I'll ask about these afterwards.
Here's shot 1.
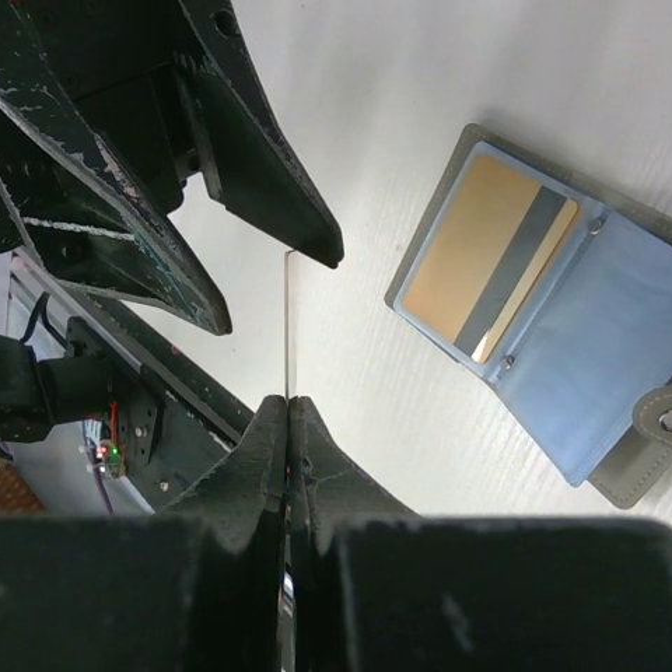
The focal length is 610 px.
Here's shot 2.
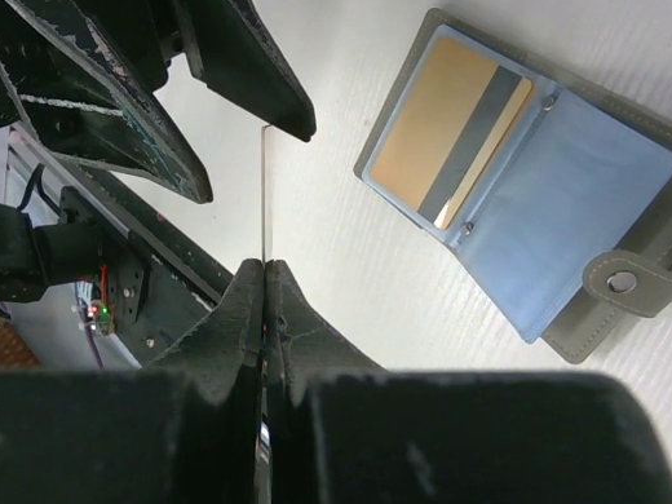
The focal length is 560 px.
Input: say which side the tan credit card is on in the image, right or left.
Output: Right
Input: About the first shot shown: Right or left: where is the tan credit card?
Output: Right
